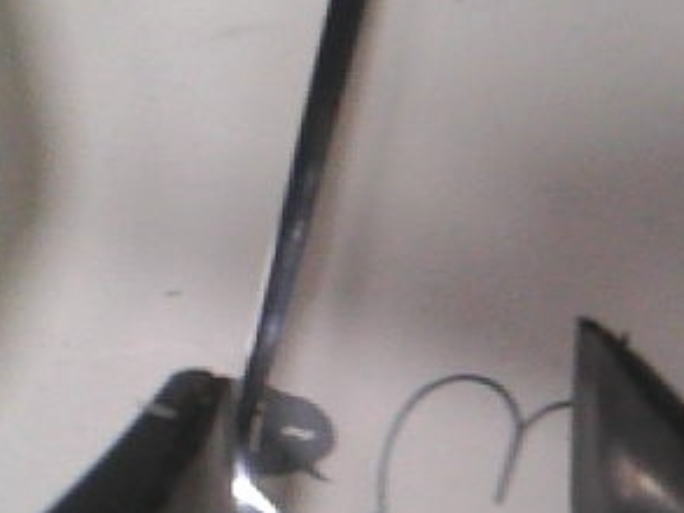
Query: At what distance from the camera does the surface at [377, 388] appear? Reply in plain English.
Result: That's 0.227 metres.
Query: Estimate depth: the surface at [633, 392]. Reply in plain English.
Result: The surface at [633, 392] sits about 0.104 metres away.
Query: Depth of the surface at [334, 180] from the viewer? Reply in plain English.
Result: The camera is 0.220 metres from the surface at [334, 180].
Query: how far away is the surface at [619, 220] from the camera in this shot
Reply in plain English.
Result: About 0.220 metres from the camera.
